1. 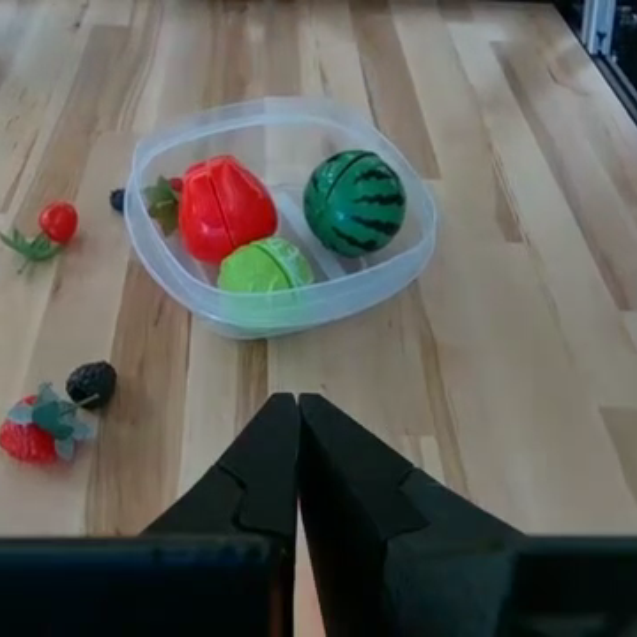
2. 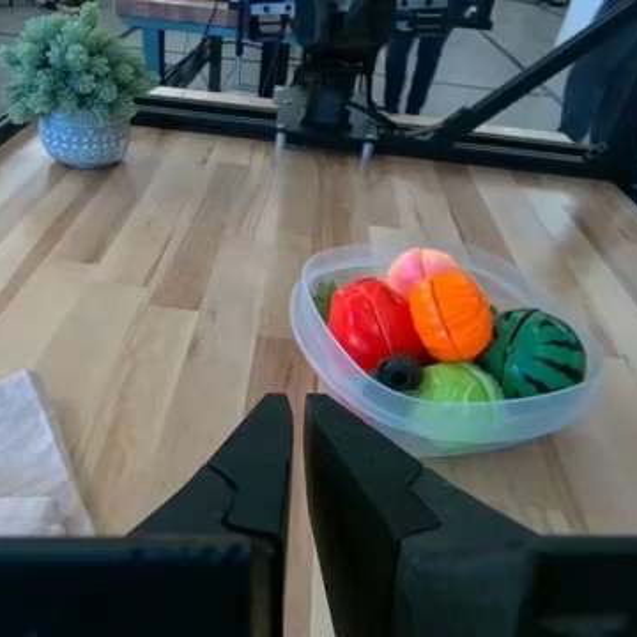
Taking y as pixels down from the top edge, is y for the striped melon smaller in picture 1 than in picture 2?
yes
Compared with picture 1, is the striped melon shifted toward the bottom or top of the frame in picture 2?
bottom
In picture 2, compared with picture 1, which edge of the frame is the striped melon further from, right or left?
left
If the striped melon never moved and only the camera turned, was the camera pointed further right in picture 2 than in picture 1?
no
